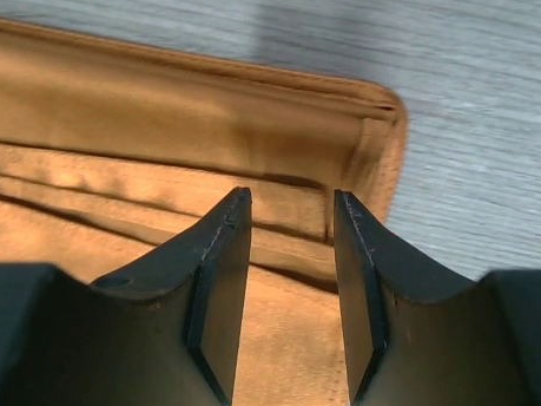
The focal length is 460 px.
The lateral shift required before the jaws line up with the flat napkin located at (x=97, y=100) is 0.07 m to the left.
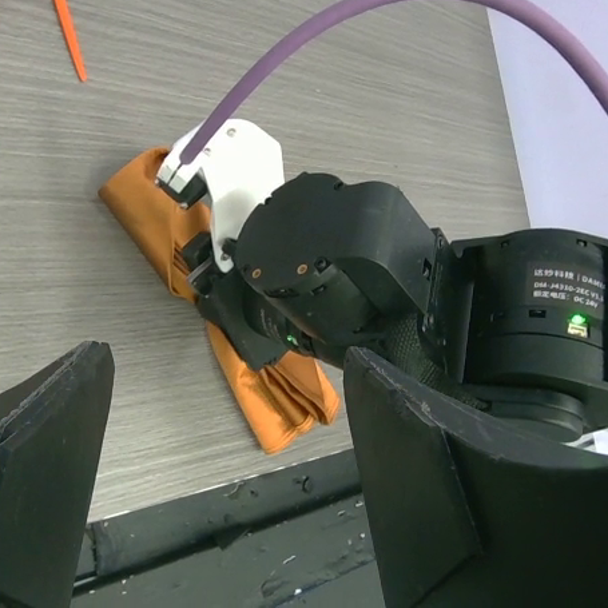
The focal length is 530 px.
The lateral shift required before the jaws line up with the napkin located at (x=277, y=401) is 0.04 m to the right.
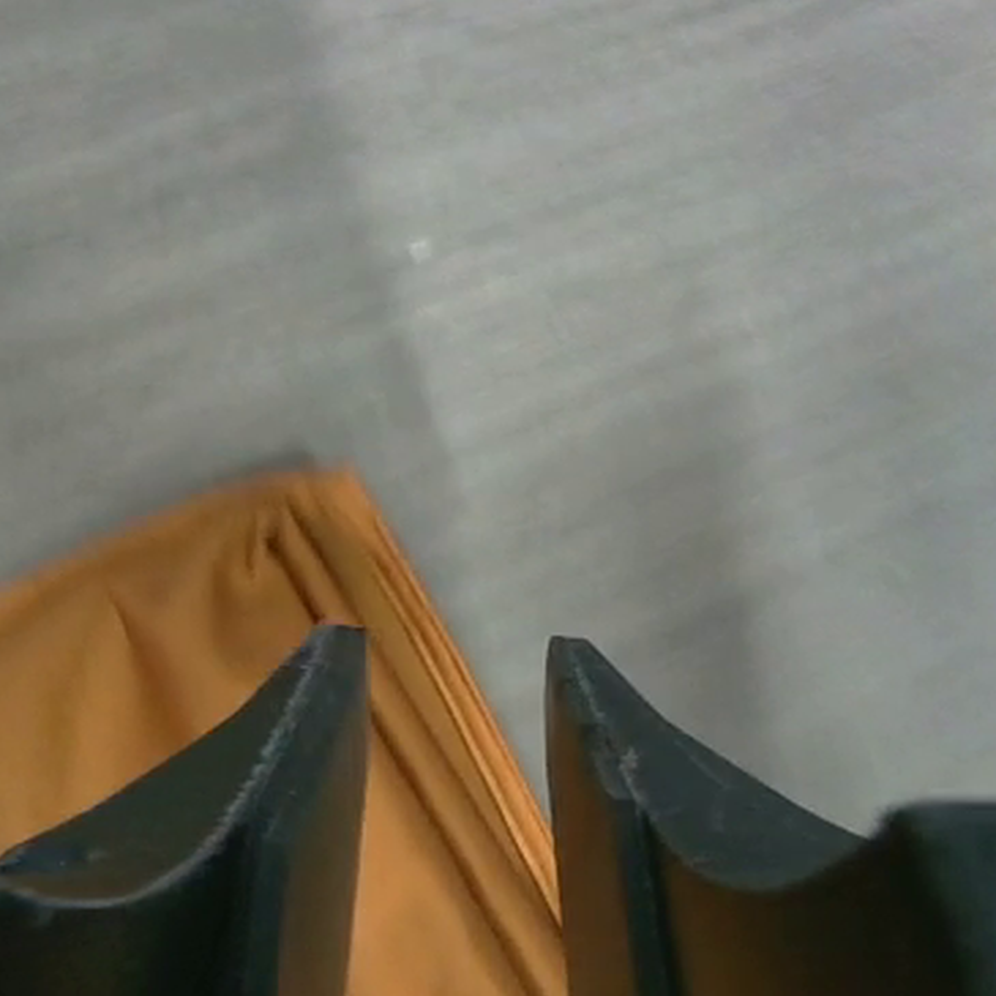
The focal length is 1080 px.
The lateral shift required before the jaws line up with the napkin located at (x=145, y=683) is 0.06 m to the left.
